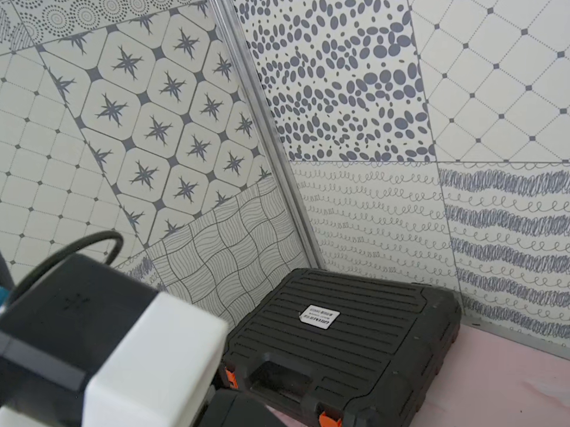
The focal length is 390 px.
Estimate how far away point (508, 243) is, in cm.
57.2
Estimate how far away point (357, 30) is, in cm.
58.1
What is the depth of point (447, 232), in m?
0.646
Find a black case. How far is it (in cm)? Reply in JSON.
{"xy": [356, 354], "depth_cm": 58.7}
